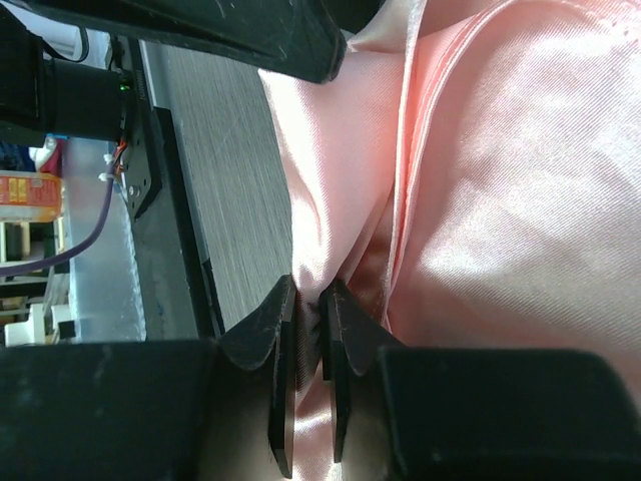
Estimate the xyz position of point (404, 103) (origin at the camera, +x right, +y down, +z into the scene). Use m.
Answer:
(0.025, -0.042, 0.120)

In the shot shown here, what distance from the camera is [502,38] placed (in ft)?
0.338

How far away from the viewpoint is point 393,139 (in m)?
0.126

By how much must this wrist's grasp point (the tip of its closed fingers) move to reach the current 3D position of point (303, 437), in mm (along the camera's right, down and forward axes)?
(-4, 61, 7)

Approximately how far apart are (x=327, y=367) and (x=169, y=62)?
0.280m

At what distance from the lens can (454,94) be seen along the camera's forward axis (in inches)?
4.47

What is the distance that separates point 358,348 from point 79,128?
1.134 ft

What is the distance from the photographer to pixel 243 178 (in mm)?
217

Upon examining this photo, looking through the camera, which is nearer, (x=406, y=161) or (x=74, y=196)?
(x=406, y=161)

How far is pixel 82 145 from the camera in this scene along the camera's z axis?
57.0 cm

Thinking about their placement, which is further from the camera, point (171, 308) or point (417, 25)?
point (171, 308)

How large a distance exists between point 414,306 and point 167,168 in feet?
0.824

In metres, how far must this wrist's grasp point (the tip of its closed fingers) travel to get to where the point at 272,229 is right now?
0.057

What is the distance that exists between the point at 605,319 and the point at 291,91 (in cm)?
10.3

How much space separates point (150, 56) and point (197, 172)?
146 millimetres

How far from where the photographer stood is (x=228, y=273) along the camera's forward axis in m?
0.235

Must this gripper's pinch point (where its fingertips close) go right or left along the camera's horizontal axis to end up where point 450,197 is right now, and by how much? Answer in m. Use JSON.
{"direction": "right", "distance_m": 0.041}

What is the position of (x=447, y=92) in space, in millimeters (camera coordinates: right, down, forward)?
(37, -43, 115)

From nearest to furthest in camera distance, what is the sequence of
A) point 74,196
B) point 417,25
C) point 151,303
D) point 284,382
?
point 284,382 < point 417,25 < point 151,303 < point 74,196

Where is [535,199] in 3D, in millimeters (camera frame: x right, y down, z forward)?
(54, -10, 98)

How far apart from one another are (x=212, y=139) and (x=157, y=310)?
0.162 m

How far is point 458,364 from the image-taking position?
1.30 inches

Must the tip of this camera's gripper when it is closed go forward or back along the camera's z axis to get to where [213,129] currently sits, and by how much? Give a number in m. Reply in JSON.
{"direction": "forward", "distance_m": 0.095}

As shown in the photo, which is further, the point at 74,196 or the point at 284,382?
the point at 74,196

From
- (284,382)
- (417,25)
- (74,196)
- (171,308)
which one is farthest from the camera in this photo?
(74,196)

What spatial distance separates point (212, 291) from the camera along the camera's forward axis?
27.9cm

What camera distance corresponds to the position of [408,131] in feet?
0.399
